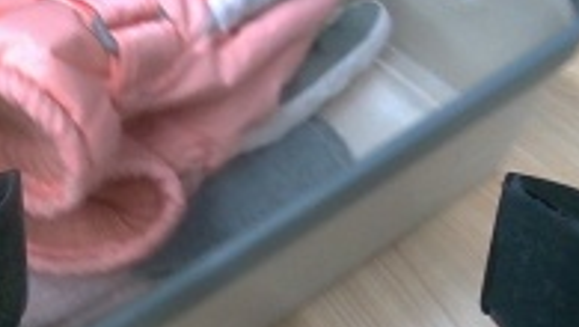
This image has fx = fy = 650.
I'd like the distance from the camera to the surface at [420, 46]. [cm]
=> 32.8 cm
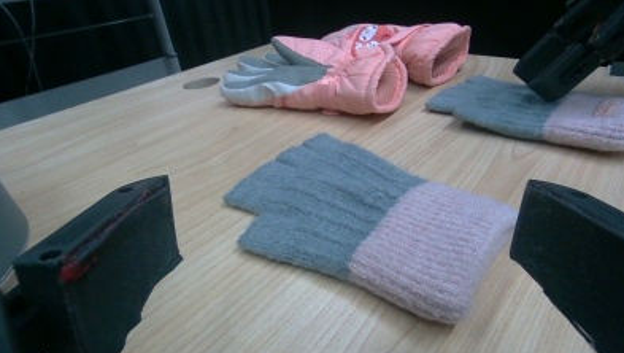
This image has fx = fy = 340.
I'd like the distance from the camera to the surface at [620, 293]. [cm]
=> 6.4 cm
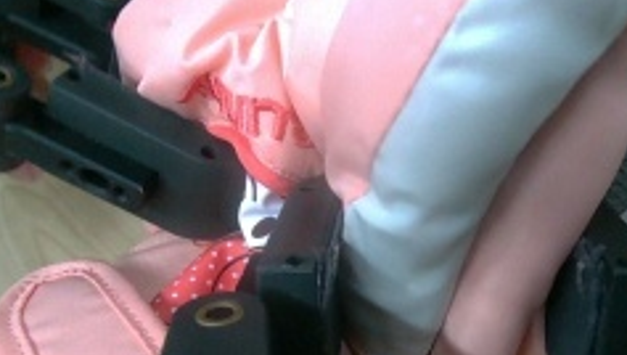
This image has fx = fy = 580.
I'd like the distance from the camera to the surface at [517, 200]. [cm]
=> 7.7 cm
